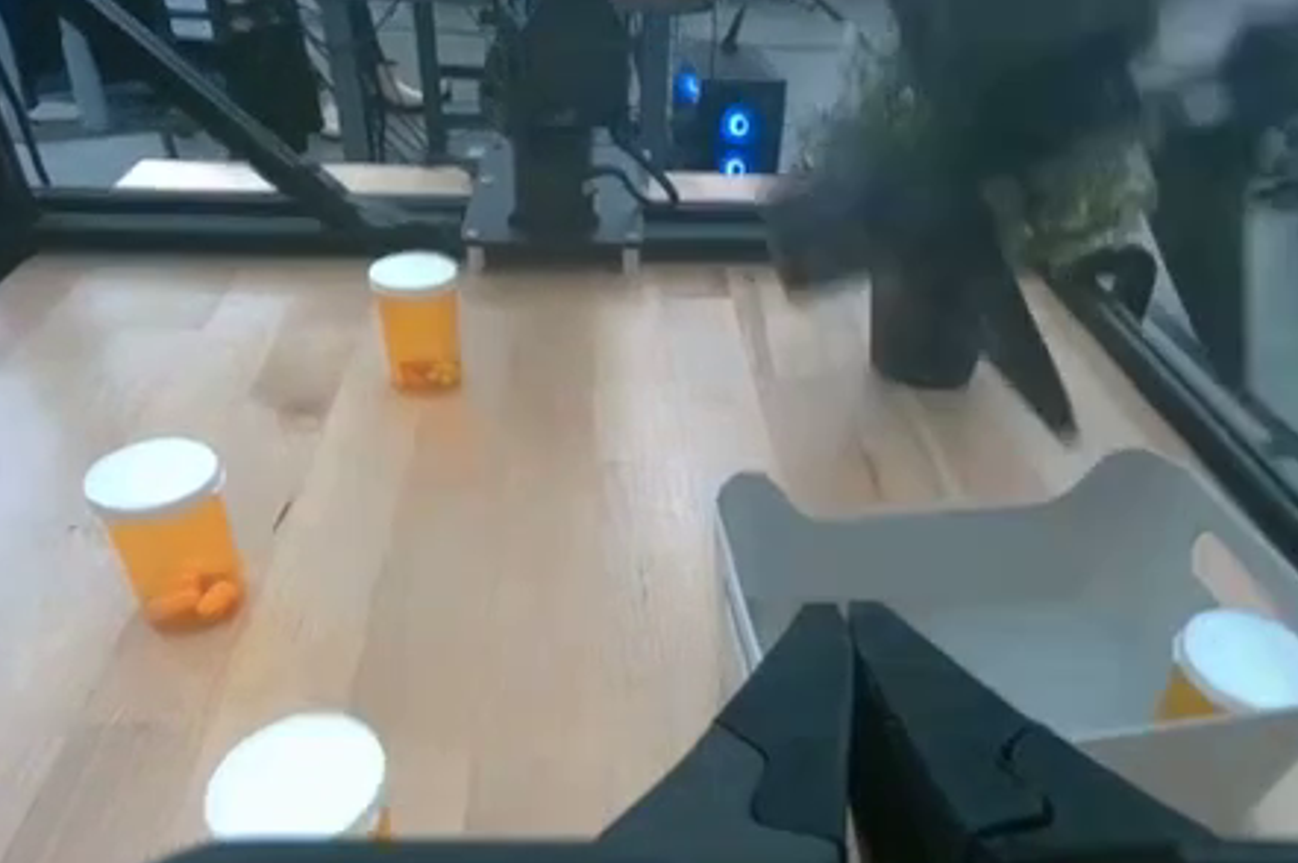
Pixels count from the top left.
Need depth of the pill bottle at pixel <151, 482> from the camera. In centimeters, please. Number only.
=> 35
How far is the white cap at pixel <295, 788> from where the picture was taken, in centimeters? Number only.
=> 25
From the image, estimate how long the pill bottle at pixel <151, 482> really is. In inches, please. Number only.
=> 3
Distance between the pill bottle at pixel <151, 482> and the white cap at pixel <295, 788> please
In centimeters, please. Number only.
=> 16
